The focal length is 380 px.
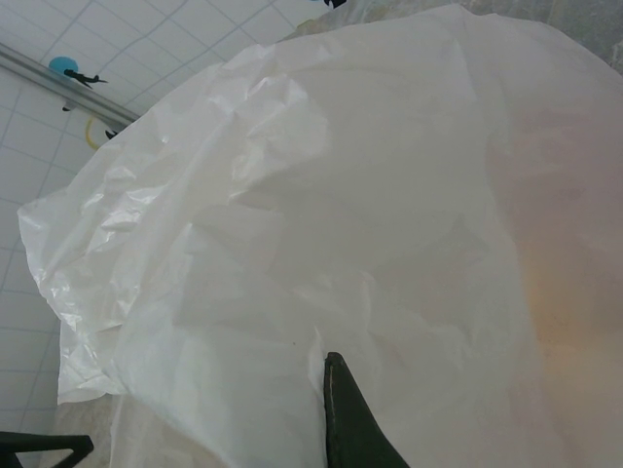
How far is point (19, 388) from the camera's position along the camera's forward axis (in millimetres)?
663

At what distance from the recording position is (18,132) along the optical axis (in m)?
0.693

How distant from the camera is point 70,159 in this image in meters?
0.753

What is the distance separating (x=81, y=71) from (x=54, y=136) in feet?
0.444

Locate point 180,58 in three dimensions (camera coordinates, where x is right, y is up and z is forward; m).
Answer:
(-0.226, 0.294, 0.634)

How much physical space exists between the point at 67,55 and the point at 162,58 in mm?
181

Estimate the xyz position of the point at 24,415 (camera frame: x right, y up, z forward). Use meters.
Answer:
(-0.512, -0.319, 0.664)

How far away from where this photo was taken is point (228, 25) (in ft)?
1.807

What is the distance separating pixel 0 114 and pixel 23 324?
1.238 ft

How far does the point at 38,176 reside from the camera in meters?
0.709

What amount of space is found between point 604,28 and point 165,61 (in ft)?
2.035

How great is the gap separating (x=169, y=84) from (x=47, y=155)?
0.275 m

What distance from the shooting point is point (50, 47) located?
65.3cm

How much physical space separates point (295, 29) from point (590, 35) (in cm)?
37.9

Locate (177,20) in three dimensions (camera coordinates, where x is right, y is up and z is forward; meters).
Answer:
(-0.203, 0.314, 0.556)

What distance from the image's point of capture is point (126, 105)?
2.626 feet

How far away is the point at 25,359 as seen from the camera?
672mm

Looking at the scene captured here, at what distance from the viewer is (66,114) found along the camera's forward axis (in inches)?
29.70
